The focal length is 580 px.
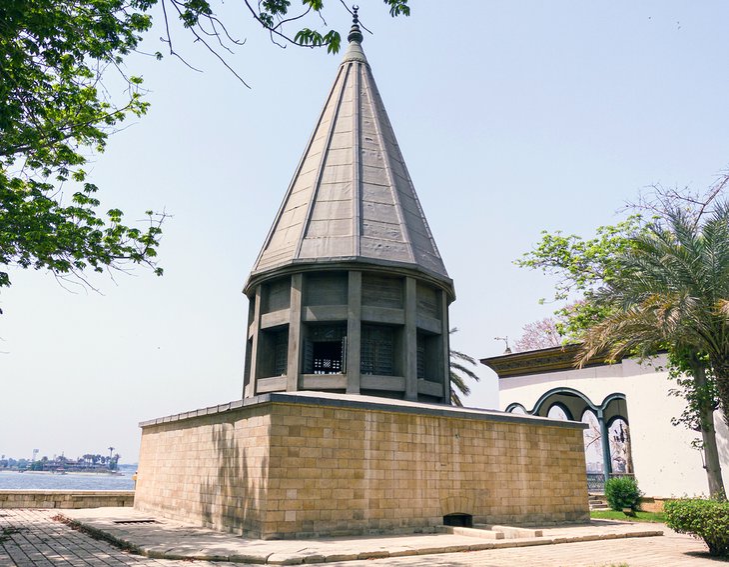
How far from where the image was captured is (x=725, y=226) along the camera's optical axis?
49.2 ft

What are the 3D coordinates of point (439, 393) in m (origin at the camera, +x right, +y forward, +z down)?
(2.46, 18.78, 3.58)

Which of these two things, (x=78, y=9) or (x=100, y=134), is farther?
(x=100, y=134)

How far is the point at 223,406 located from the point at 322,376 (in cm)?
337

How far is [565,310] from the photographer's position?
80.9 feet

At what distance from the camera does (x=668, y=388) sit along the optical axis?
22.3m

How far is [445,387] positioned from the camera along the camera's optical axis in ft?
63.1

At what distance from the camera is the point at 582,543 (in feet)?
43.3

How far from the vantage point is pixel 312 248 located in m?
18.1

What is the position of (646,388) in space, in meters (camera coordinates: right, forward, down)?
(11.30, 23.05, 4.20)

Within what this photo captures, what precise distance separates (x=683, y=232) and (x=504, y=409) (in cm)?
1603

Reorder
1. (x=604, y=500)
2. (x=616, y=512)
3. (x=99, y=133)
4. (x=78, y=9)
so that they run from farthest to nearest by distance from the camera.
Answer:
1. (x=604, y=500)
2. (x=616, y=512)
3. (x=99, y=133)
4. (x=78, y=9)

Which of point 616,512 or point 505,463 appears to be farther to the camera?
point 616,512

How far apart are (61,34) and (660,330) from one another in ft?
50.2

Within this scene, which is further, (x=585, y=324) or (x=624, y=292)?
(x=585, y=324)

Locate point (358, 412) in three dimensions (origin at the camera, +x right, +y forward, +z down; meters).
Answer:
(-0.15, 13.74, 3.08)

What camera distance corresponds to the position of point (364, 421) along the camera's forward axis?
13.8 m

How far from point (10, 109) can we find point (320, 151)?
1219 cm

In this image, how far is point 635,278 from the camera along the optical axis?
15844 millimetres

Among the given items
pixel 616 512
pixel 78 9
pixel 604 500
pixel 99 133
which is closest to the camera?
pixel 78 9

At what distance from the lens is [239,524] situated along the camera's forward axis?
42.1ft

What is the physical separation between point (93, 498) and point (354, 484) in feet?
41.8

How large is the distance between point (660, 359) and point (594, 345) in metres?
8.24
